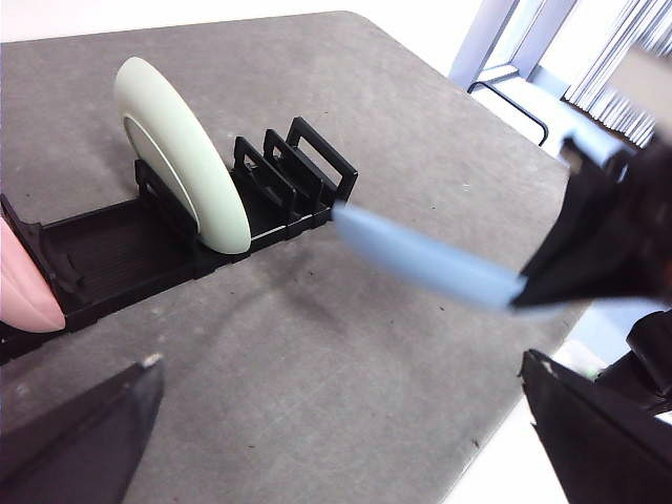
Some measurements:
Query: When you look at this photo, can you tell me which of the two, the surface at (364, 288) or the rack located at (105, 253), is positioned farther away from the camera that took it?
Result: The surface at (364, 288), by depth.
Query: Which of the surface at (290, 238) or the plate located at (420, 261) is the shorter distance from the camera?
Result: Should be the plate located at (420, 261).
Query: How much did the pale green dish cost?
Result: The photo can't tell me what it cost.
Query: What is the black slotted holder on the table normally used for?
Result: Holding plates upright
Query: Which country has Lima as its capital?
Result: Peru
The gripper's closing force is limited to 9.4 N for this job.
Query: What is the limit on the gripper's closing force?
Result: The closing force is limited to 9.4 N.
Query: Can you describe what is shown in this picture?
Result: A black robot gripper holds a blue plate above a grey surface, near a black rack with a pale green plate and a pink plate in it.
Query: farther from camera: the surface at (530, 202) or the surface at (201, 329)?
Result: The surface at (530, 202) is deeper.
